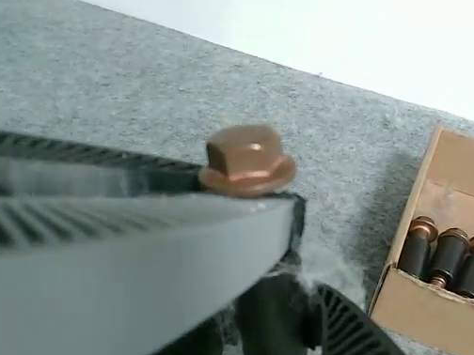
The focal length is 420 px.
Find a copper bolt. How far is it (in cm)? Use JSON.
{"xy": [248, 165], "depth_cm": 8.7}
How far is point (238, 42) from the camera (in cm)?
51.2
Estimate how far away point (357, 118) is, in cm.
42.8
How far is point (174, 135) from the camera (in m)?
0.36
